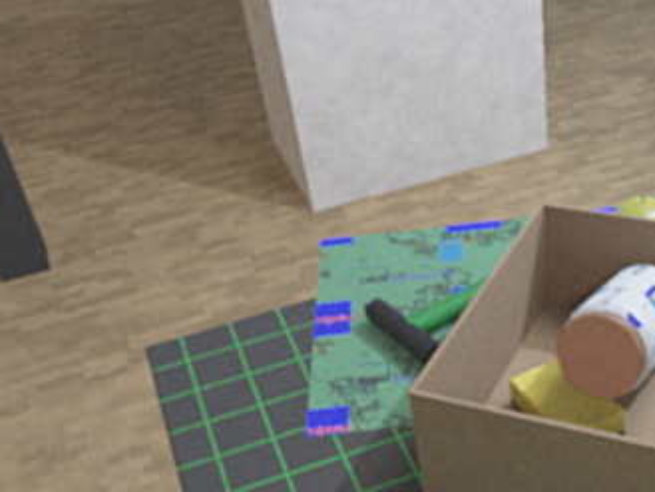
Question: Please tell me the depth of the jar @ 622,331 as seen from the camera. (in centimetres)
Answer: approximately 82.7 cm

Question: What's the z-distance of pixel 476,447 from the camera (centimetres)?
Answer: approximately 79.6 cm

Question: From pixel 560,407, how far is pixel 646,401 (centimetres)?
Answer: approximately 9.2 cm

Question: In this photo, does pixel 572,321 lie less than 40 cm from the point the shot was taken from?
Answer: no

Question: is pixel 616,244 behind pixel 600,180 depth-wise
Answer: no

